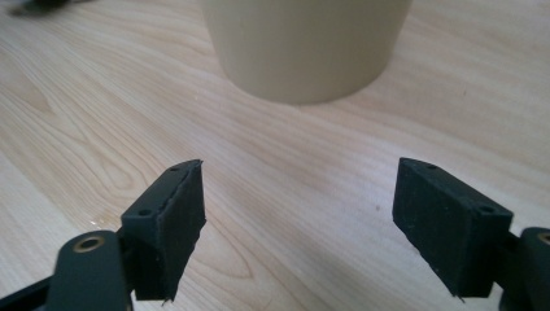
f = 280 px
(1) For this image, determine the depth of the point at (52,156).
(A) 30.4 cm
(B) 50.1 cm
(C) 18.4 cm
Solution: (C)
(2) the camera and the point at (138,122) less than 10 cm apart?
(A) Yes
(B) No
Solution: (B)
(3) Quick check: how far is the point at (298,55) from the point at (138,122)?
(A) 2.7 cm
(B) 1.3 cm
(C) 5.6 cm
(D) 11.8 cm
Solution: (D)
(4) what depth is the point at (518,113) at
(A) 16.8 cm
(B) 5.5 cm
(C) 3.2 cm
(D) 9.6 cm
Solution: (A)
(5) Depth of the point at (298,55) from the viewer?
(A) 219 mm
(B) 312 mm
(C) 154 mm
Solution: (C)
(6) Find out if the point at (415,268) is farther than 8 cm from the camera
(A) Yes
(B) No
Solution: (A)
